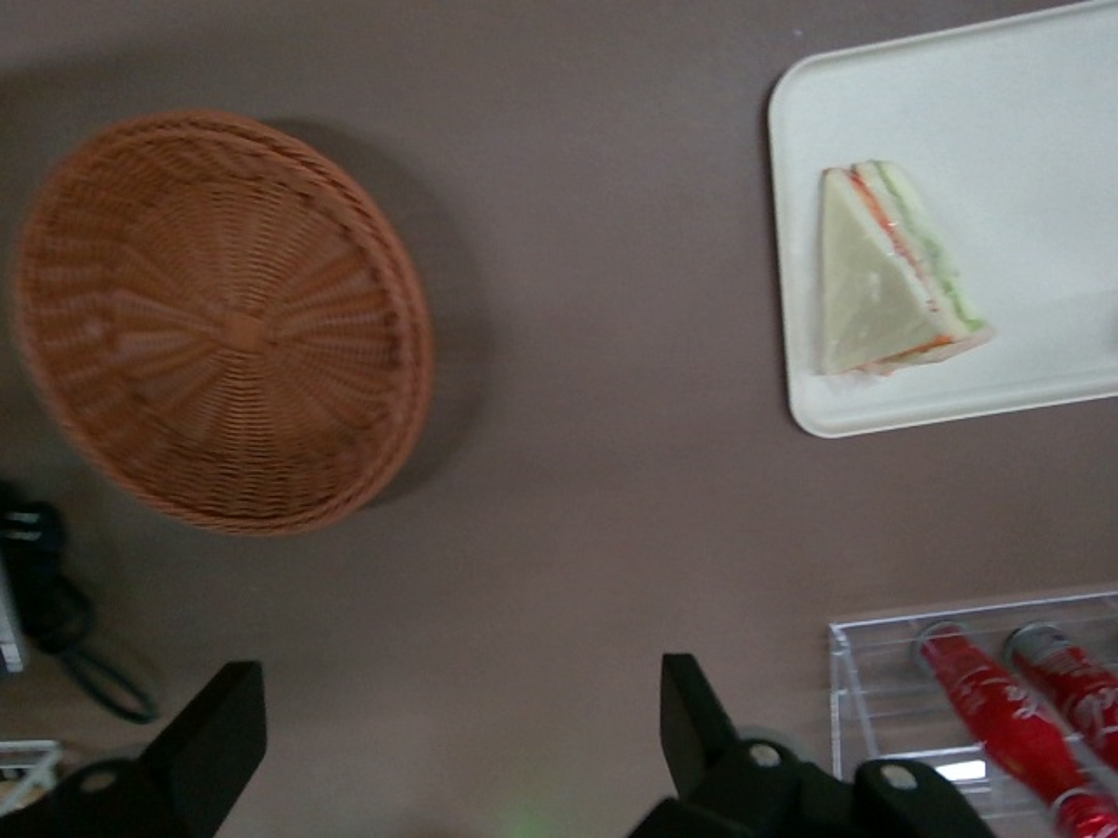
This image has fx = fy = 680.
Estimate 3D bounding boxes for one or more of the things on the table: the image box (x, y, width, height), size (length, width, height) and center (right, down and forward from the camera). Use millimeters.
1. brown wicker basket: [16, 112, 417, 422], [283, 281, 61], [-229, -59, 489] mm

